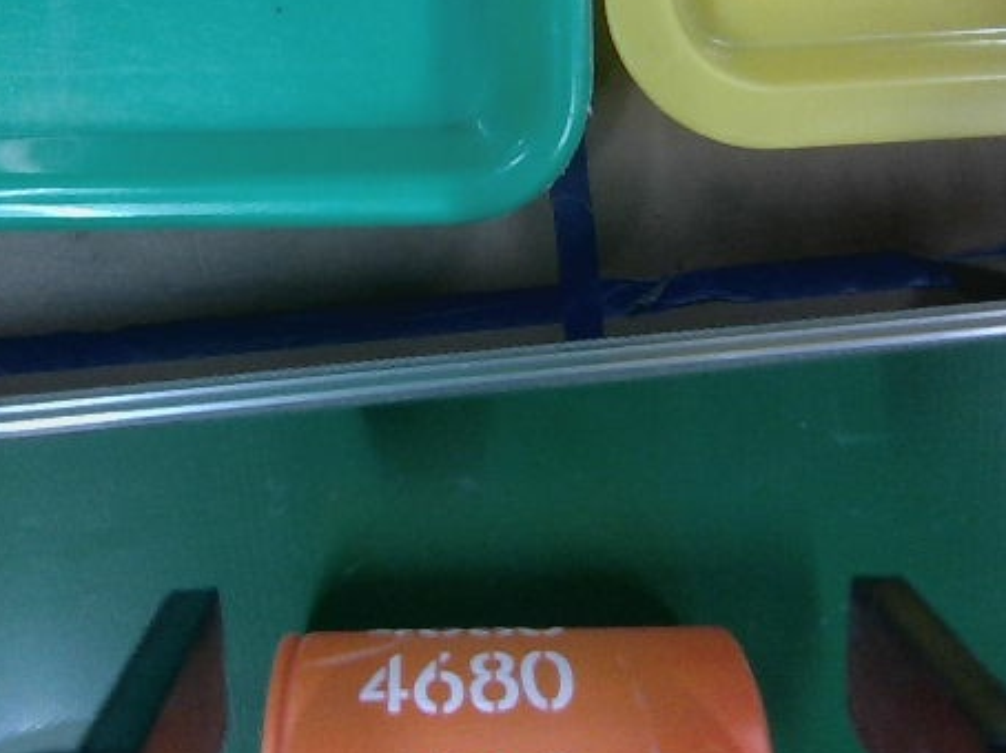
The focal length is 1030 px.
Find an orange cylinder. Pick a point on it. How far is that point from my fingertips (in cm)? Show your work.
Where the fingertips would meet: at (528, 605), depth ≈ 16.0 cm
Orange cylinder: at (652, 694), depth ≈ 16.8 cm
Ahead = object depth - fingertip depth = 16.8 - 16.0 = 0.8 cm
Right of the fingertips ≈ 2.1 cm
Down from the fingertips ≈ 1.7 cm
Total distance = √(ahead² + right² + down²) = √(0.8² + 2.1² + 1.7²) = 2.8 cm
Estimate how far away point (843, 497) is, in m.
0.195
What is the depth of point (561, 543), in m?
0.195
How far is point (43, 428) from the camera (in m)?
0.189
